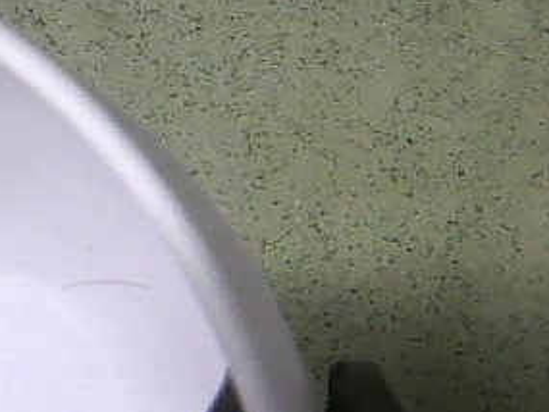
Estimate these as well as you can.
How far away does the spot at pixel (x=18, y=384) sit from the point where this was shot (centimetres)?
15.9cm
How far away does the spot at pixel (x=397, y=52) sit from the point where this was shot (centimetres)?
44.0cm
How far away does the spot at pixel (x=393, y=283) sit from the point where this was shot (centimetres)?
39.6cm
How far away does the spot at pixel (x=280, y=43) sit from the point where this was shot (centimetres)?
44.3cm
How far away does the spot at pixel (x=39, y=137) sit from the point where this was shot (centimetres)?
13.8cm
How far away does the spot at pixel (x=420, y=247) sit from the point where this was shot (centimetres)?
40.3cm
